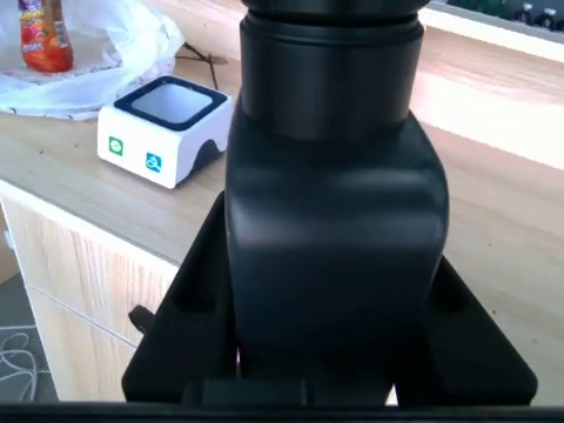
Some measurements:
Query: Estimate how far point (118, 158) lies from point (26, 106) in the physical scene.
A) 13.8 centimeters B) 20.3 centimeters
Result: A
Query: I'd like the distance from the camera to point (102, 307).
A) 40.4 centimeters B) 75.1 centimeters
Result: A
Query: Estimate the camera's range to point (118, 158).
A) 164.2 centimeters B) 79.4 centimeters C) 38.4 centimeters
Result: C
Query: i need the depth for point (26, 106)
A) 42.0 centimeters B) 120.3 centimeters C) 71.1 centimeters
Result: A
